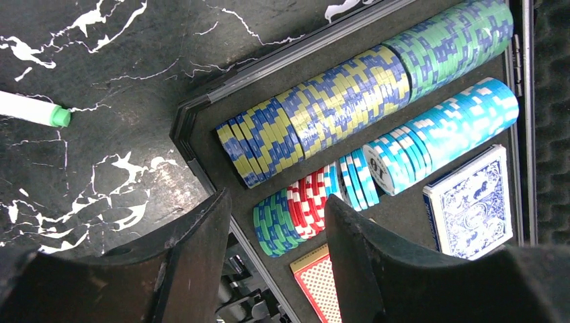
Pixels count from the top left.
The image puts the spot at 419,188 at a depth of 7.9 inches.
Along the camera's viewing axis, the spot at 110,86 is 6.9 inches out.
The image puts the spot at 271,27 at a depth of 7.4 inches.
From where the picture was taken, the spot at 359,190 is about 6.7 inches away.
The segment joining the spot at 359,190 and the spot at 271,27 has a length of 4.6 inches.
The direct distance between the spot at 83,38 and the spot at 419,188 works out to 9.0 inches.
